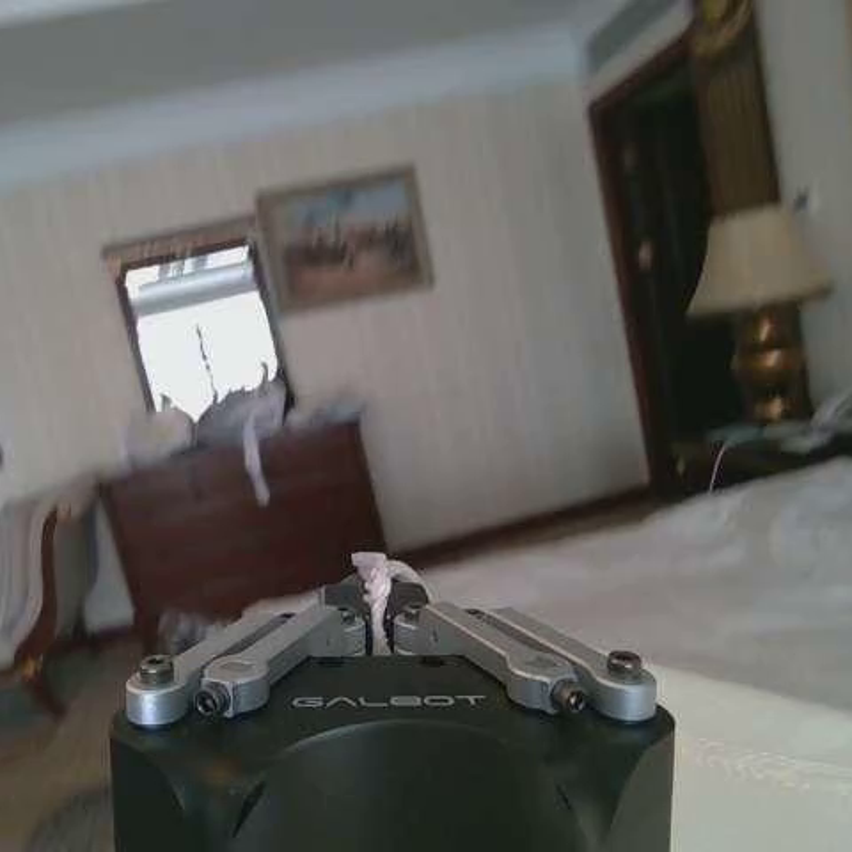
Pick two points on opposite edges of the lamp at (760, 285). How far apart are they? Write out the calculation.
Physical size ≈ 67.8 cm
Edges: (743, 398), (773, 207)
Apparent size = √((773 - 743)² + (398 - 207)²) = 193 px
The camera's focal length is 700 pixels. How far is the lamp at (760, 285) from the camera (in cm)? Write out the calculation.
Depth = focal length · physical size / apparent size = 700 · 67.8 / 193 = 245.9 cm
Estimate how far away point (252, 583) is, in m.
3.129
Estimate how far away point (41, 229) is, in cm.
335.3
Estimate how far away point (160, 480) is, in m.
3.032
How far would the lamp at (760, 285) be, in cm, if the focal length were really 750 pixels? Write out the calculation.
Depth = focal length · physical size / apparent size = 750 · 67.8 / 193 = 263.5 cm
